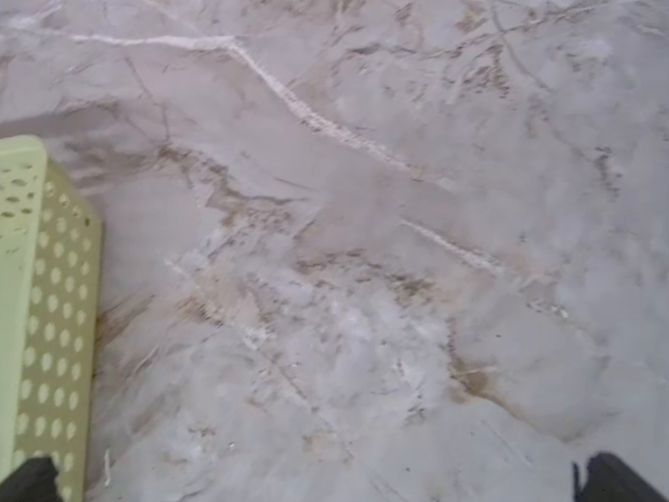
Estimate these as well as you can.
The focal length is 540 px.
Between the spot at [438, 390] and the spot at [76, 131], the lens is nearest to the spot at [438, 390].
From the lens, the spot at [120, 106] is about 40.5 centimeters away.
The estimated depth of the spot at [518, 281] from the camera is 32.6 centimeters.
